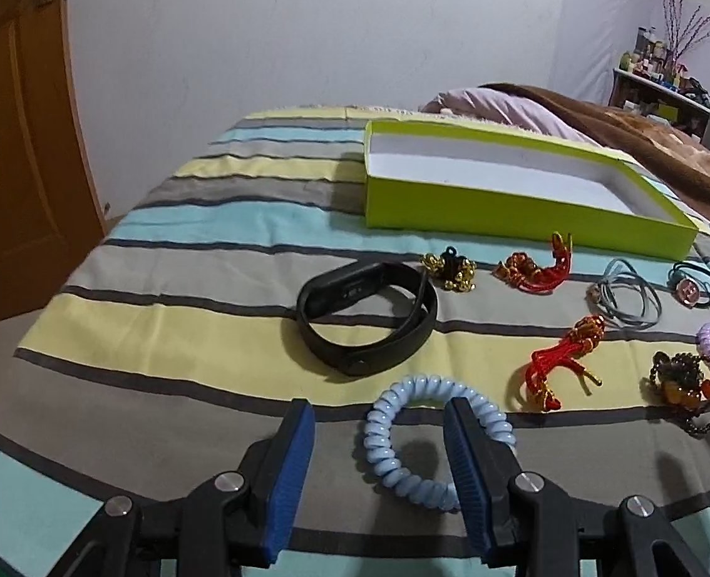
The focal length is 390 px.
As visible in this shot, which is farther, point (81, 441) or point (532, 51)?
point (532, 51)

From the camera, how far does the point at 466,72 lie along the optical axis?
1413mm

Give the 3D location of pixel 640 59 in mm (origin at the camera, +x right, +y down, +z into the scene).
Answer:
(1815, -1543, 1649)

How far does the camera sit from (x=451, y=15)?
122.2cm

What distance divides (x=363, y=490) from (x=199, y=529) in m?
0.066

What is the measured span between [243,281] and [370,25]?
4.419ft

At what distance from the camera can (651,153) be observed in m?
0.585

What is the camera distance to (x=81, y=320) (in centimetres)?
16.8

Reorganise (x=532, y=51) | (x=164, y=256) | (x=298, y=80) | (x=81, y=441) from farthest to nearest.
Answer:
(x=532, y=51) → (x=298, y=80) → (x=164, y=256) → (x=81, y=441)

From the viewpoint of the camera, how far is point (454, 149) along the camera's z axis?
349 mm

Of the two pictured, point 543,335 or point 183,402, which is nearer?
point 183,402

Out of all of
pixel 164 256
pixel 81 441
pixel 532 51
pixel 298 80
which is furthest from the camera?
pixel 532 51

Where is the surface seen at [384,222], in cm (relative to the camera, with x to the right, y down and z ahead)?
(1.8, -4.2, 24.0)

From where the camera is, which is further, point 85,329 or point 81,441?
point 85,329

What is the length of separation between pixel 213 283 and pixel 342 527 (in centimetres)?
14.0

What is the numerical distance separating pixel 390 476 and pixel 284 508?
0.046 metres

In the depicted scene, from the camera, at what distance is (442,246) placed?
0.751 ft

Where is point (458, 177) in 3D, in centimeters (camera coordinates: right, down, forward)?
(8.9, -9.7, 31.6)

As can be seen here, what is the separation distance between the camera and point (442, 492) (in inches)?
4.22

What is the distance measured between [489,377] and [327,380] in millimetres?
69

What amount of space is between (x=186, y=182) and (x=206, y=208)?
2.40 inches

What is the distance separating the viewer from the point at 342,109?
1.606 feet

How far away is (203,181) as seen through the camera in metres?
0.295
